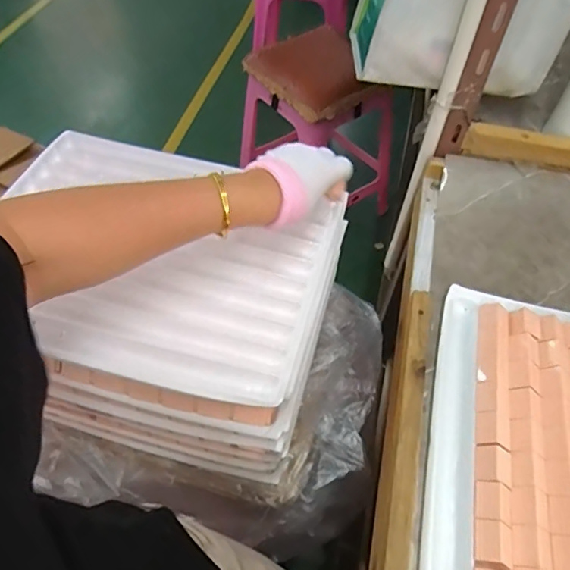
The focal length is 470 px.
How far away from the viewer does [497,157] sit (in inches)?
24.90

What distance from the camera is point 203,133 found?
78.86 inches

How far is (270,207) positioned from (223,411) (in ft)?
0.67

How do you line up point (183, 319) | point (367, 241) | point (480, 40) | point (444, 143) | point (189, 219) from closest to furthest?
point (189, 219), point (183, 319), point (480, 40), point (444, 143), point (367, 241)

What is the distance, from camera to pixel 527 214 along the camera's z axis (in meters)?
0.60

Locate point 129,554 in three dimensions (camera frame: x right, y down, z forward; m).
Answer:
(-0.115, 0.199, 0.350)

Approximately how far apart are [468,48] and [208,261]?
38.5 centimetres

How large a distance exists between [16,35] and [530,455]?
8.991 feet

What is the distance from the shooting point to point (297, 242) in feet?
1.77

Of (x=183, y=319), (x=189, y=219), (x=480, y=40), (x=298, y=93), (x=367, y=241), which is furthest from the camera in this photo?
(x=367, y=241)

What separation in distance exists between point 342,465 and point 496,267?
0.31 metres

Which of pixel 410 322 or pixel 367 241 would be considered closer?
pixel 410 322

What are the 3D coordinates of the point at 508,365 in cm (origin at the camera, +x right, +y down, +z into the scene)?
(21.9, 7.9, 46.4)

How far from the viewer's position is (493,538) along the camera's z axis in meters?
0.38

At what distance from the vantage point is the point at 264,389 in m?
0.44

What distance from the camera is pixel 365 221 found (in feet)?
4.66

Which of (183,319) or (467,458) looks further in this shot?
(183,319)

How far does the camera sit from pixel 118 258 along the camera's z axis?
38.3cm

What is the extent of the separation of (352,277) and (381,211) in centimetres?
22.2

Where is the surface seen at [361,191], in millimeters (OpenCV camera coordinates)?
(223, -271, 1373)

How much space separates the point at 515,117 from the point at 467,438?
19.62 inches

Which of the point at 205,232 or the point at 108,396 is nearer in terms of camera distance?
the point at 205,232

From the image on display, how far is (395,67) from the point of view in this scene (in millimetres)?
578
